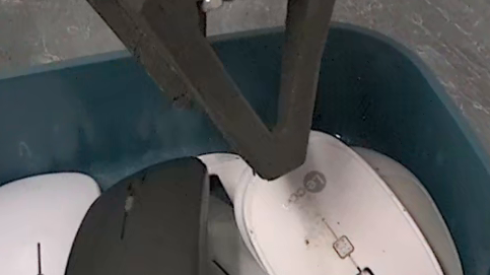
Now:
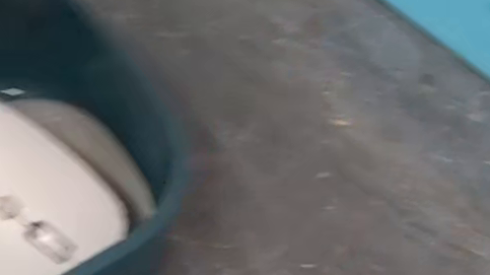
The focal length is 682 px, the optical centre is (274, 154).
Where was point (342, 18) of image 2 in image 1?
out of view
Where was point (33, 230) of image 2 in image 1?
out of view
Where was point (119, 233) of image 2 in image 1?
out of view
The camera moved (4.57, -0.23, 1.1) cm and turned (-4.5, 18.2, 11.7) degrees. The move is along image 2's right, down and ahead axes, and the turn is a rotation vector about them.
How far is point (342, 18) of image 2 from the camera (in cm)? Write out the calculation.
In image 1: out of view, so can't triangulate
Depth by eye ≈ 44.4 cm
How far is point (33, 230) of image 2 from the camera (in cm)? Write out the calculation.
In image 1: out of view, so can't triangulate
Depth by eye ≈ 24.9 cm
